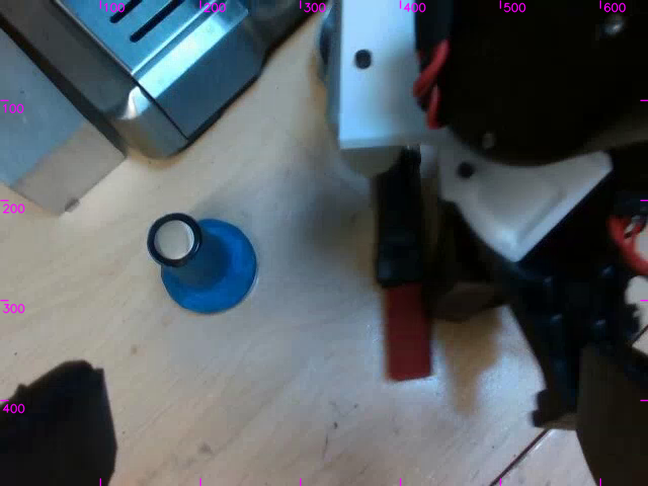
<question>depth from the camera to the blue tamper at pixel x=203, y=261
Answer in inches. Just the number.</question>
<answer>11.1</answer>
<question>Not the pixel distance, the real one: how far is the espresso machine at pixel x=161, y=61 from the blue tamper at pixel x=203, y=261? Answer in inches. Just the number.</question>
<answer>4.1</answer>
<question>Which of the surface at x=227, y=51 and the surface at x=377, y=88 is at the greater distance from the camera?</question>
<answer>surface at x=227, y=51</answer>
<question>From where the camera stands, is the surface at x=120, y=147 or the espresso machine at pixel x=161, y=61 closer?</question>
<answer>espresso machine at pixel x=161, y=61</answer>
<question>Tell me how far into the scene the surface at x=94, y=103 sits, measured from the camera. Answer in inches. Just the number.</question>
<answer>12.0</answer>
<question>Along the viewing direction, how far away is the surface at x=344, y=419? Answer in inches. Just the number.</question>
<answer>12.4</answer>
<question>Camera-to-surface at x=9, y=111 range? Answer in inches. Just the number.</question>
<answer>12.1</answer>
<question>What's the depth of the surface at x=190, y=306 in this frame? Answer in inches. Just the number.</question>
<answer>12.6</answer>
